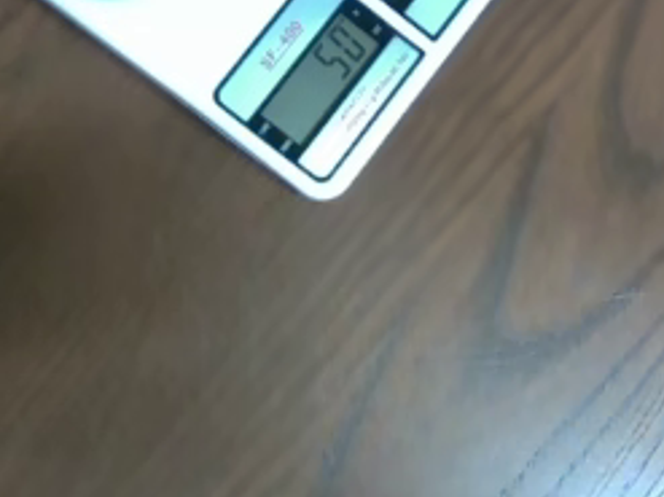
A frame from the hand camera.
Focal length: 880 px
Estimate the distance that separates the spot at (92, 318) and the spot at (264, 119).
A. 0.103 metres
B. 0.190 metres
A. 0.103 metres

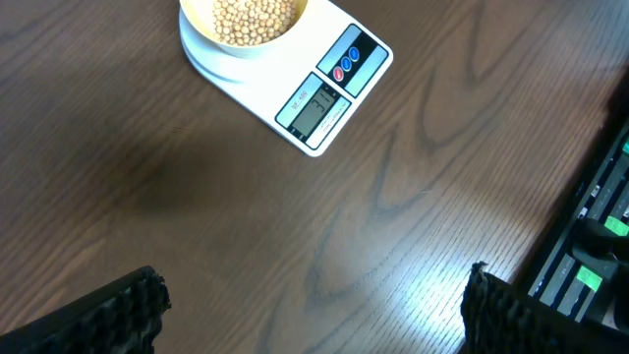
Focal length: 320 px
Estimate the distance that separates the spot at (576, 93) and the spot at (355, 20).
A. 0.137 metres
B. 0.067 metres
C. 0.279 metres
D. 0.571 metres
C. 0.279 metres

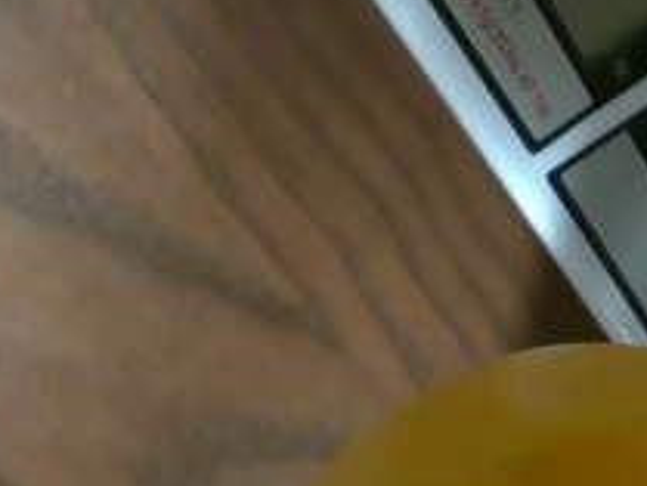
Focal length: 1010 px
Estimate the distance that separates the spot at (357, 332) and the spot at (26, 484).
A. 0.123 metres
B. 0.076 metres
B. 0.076 metres

